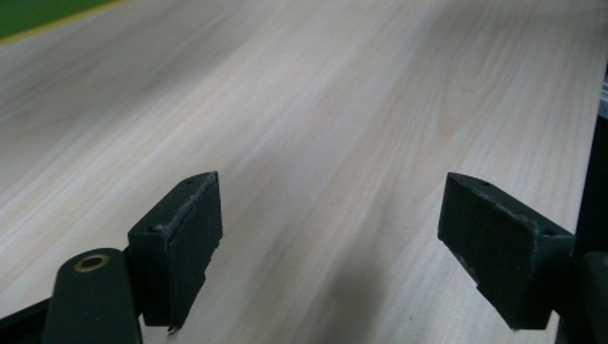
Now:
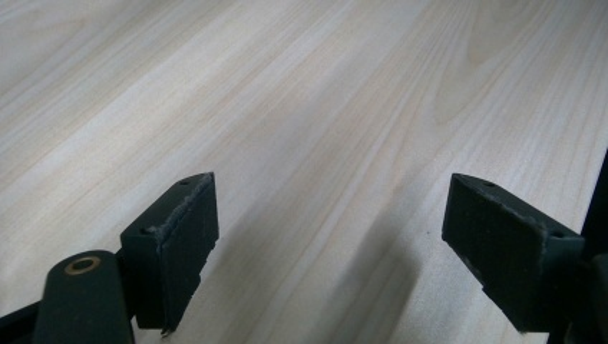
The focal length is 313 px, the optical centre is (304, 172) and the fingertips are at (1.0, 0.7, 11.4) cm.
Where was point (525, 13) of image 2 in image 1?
[489, 82]
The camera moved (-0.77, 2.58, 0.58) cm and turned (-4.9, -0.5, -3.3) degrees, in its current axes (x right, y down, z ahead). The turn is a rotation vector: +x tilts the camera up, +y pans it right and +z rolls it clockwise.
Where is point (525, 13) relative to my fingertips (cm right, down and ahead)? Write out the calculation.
Same point in image 1: (489, 82)
Lens distortion: small
With the camera's turn undone = (489, 82) rotated by (4.9, 0.5, 3.3) degrees = (504, 63)
Disparity in y = 63 - 13 = 50 px
Pixels from centre = 63 - 172 = -109 px
Depth = (focal length × move down - pixels from centre × move ahead) / disparity = (313 × 2.58 - (-109) × 0.58) / 50 = (807.54 - (-63.22)) / 50 = 870.76 / 50 = 17.4 cm
Right of the camera ≈ 12.5 cm
Down from the camera ≈ -9.0 cm
From the fingertips = (right, down, depth) - fingertips = (12.5, -9.0, 17.4) - (1.0, 0.7, 11.4) = (11.5, -9.7, 6.0) cm
Would the fingertips close on that exact spot? no
